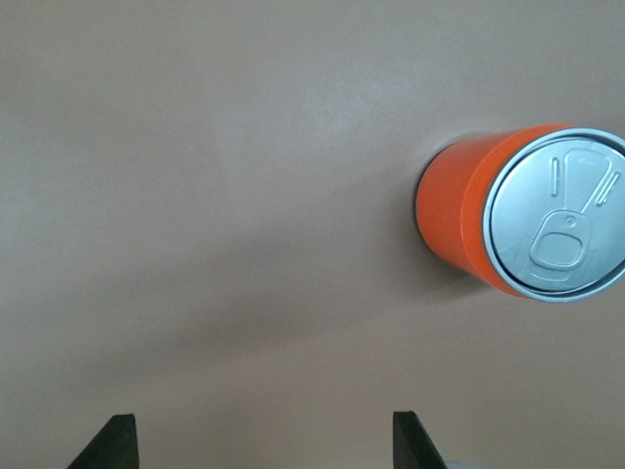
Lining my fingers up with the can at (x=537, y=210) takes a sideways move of 243 millimetres right.
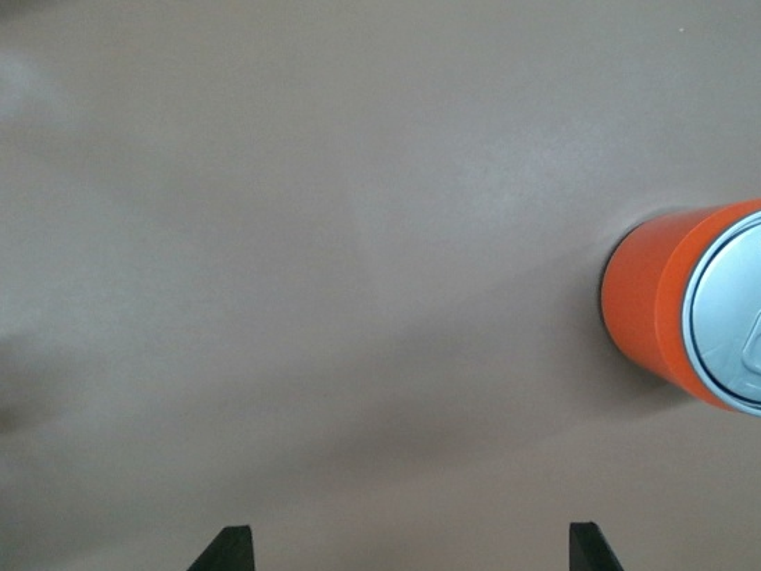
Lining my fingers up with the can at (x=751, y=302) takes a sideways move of 245 millimetres right.
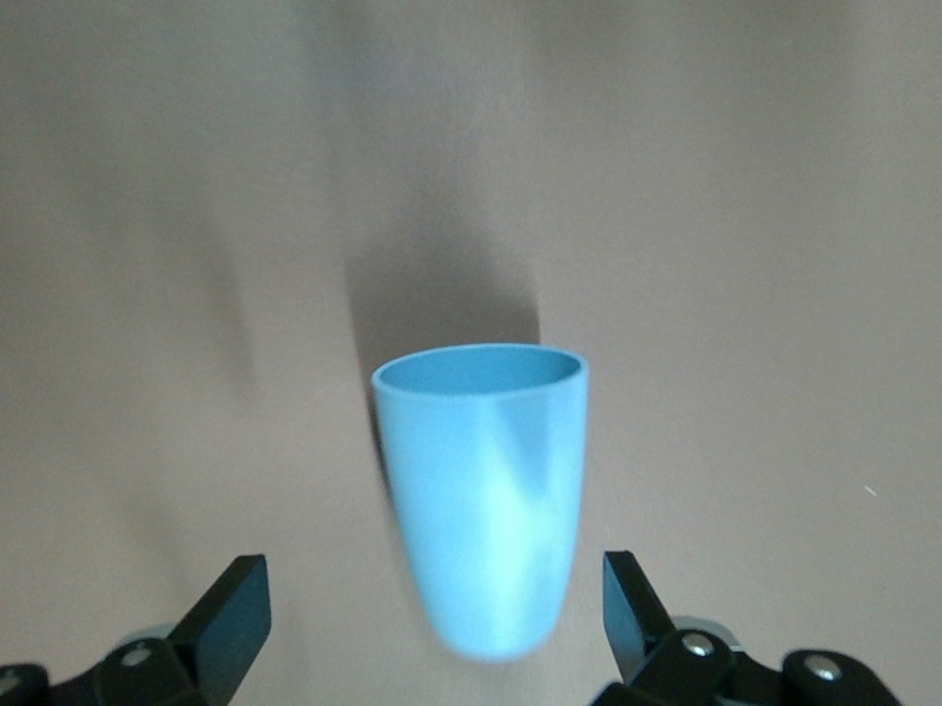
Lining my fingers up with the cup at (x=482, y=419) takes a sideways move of 13 millimetres right.
